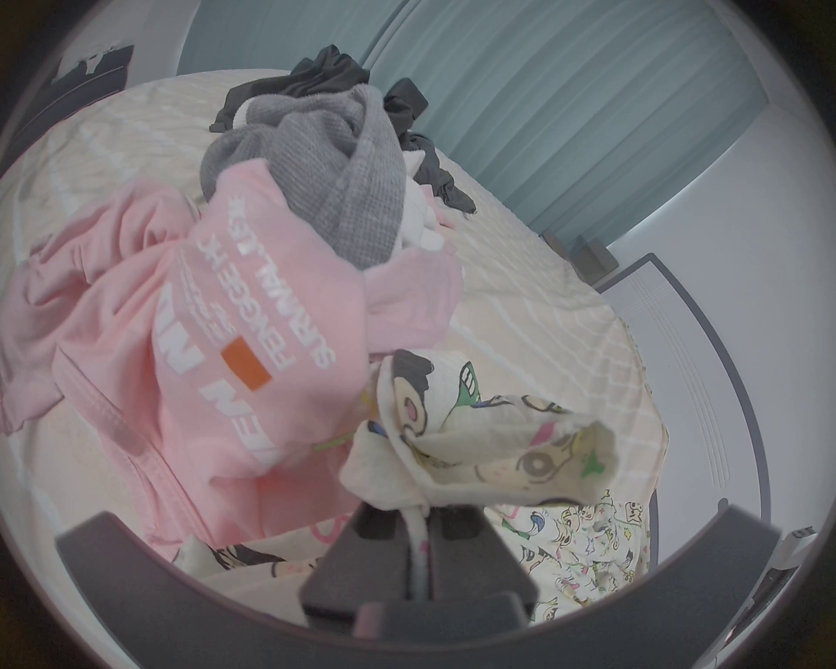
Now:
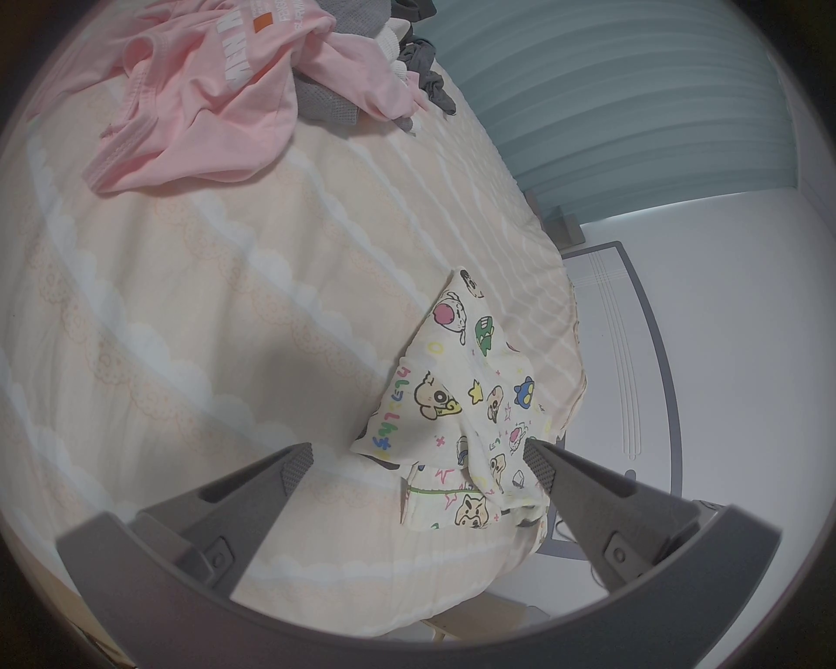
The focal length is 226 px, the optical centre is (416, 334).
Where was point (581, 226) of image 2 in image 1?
[609, 248]
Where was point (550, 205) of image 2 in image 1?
[571, 237]
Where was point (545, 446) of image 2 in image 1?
on the gripper
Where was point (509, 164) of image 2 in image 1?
[521, 214]
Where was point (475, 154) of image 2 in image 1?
[503, 241]
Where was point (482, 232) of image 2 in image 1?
[547, 350]
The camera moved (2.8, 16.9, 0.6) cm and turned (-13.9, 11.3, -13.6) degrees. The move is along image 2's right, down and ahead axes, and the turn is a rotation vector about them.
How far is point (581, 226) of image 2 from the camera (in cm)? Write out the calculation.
Same point in image 1: (609, 248)
Lens distortion: too large to triangulate
Depth by eye ≈ 121.0 cm
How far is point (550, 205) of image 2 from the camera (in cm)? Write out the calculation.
Same point in image 1: (571, 237)
Lens distortion: too large to triangulate
Depth by eye ≈ 128.2 cm
